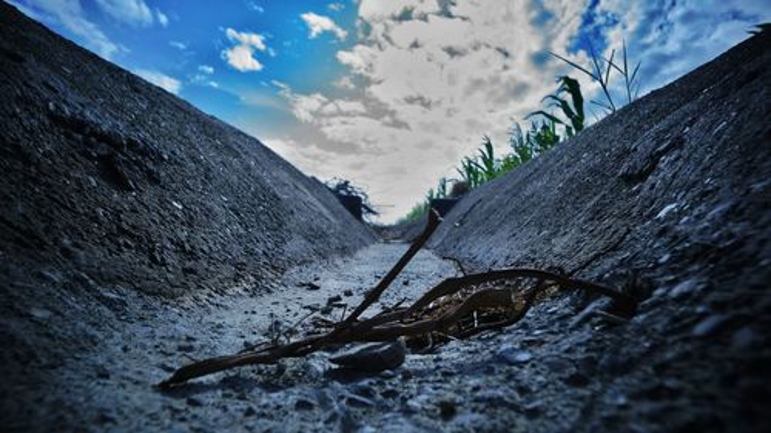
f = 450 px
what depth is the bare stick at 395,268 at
26.2 cm.
